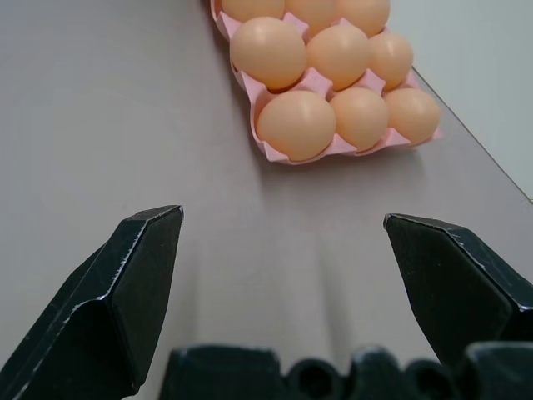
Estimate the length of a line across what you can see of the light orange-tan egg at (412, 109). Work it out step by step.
Actual size ≈ 3.7 cm
Endpoints: (409, 88), (418, 142)
Size in the image = √((418 − 409)² + (142 − 88)²) = 55 px
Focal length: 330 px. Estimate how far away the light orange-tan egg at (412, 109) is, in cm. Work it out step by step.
Depth = focal length × actual size ÷ size in the image = 330 × 3.7 ÷ 55 = 22.2 cm
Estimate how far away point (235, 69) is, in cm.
19.8
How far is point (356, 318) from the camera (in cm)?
17.7
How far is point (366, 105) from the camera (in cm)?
19.2
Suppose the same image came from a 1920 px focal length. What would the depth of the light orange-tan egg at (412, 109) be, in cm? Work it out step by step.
Depth = focal length × actual size ÷ size in the image = 1920 × 3.7 ÷ 55 = 129.2 cm
